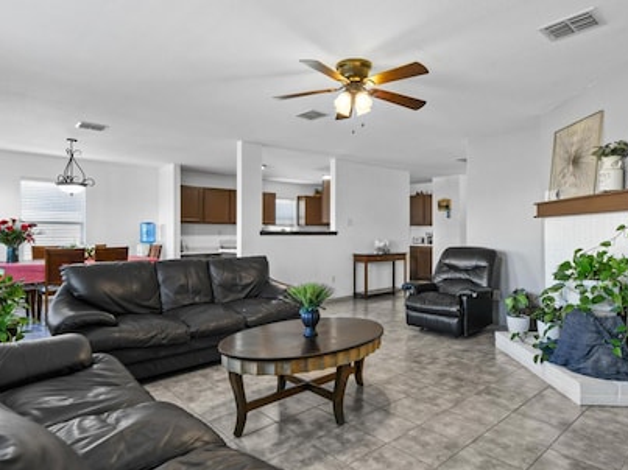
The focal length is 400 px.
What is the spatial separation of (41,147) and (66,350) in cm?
513

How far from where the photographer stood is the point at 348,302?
21.8 feet

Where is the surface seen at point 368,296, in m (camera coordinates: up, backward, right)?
(-1.08, -7.05, 0.97)

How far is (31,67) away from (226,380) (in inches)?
114

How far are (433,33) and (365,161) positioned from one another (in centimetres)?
444

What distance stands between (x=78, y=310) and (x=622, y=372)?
13.2 ft

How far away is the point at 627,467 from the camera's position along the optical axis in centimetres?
199

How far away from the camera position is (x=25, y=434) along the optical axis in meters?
0.57

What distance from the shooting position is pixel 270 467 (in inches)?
51.5

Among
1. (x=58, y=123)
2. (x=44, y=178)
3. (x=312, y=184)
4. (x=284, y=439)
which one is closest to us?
(x=284, y=439)

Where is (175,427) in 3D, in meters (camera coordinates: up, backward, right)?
(-0.71, -1.50, -0.51)

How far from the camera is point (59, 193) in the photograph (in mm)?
6917

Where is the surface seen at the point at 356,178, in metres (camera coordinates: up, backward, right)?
(1.00, -7.09, 0.75)

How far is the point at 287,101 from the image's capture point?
3.96m

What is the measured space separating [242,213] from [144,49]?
112 inches

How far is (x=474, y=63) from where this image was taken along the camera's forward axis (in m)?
3.01

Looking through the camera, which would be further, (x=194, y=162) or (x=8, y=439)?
(x=194, y=162)

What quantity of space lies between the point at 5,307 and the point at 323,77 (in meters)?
2.83

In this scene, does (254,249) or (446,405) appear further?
(254,249)

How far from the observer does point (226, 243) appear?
873cm

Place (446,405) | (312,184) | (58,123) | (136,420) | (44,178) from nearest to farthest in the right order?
(136,420) < (446,405) < (58,123) < (44,178) < (312,184)

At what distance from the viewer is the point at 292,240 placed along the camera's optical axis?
6160 mm

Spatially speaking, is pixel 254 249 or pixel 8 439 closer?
pixel 8 439
